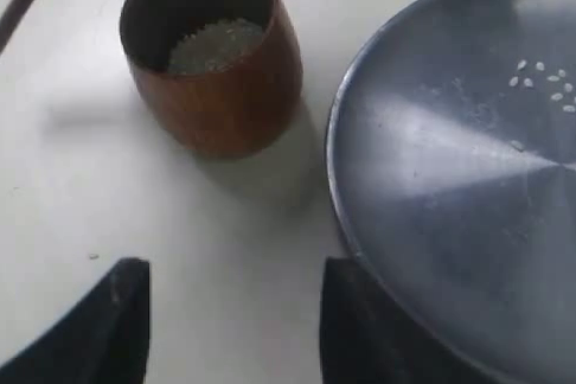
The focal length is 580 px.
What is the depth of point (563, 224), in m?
0.246
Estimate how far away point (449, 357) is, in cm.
8.2
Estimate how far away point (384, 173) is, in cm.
26.6
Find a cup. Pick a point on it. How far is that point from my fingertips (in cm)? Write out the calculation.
Where the fingertips would meet: pixel (238, 298), depth ≈ 12.0 cm
Cup: pixel (225, 112), depth ≈ 23.5 cm
Ahead = object depth − fingertip depth = 23.5 − 12.0 = 11.5 cm
Right of the fingertips ≈ -0.6 cm
Down from the fingertips ≈ -4.5 cm
Straight-line distance = √(ahead² + right² + down²) = √(11.5² + (-0.6)² + (-4.5)²) = 12.4 cm
